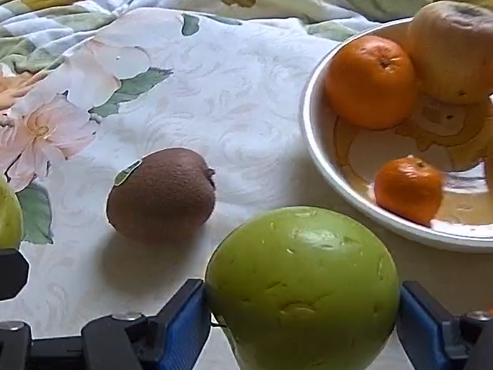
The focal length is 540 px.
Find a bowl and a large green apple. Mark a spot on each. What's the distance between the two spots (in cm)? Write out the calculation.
Bowl: pixel (445, 135), depth ≈ 32.5 cm
Large green apple: pixel (301, 285), depth ≈ 11.2 cm
Gap across the image ≈ 10.0 cm
Depth gap = 32.5 - 11.2 = 21.3 cm
Distance = √(gap across the image² + depth gap²) = √(10.0² + 21.3²) = 23.5 cm
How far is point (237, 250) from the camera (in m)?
0.121
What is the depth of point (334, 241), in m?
0.119
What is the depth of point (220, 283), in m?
0.119
